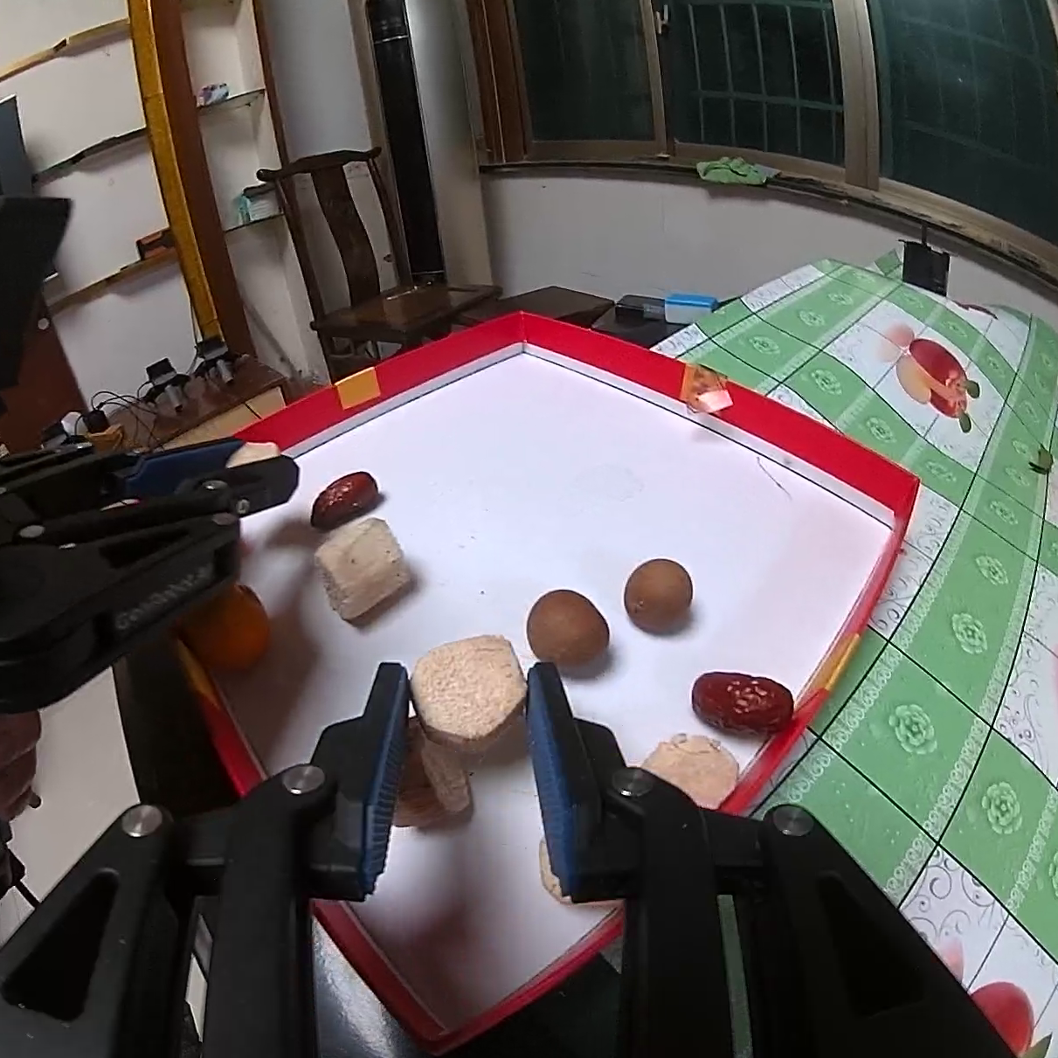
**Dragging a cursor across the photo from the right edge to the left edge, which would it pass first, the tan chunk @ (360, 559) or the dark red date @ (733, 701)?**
the dark red date

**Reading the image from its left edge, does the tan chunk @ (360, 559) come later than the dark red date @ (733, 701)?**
no

